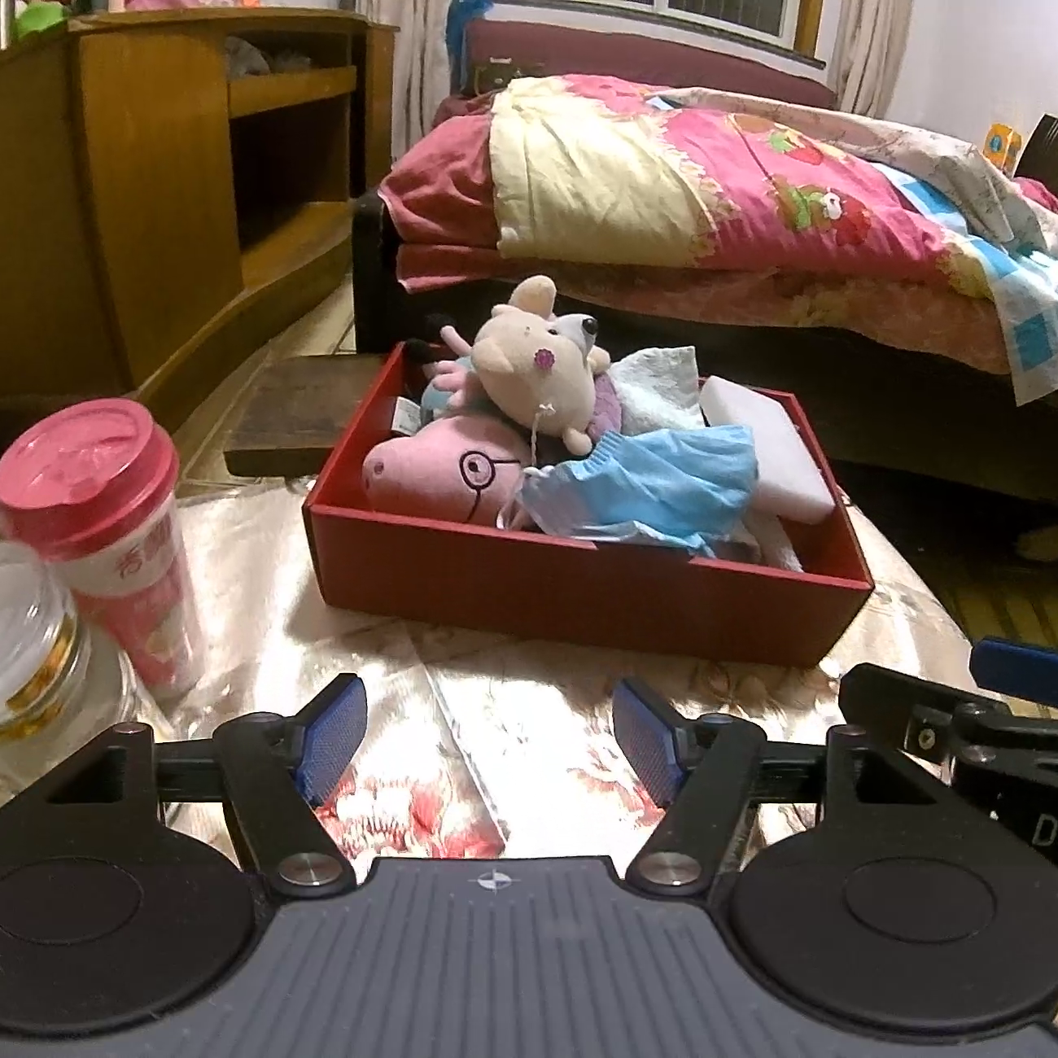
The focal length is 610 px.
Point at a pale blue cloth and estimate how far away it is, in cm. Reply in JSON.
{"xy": [664, 487], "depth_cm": 26.7}
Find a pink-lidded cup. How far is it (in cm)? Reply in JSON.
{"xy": [85, 483], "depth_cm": 18.2}
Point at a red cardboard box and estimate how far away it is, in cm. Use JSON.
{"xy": [533, 585], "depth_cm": 29.1}
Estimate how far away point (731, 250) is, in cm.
45.0
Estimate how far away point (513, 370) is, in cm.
30.6
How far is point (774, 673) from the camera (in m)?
0.308
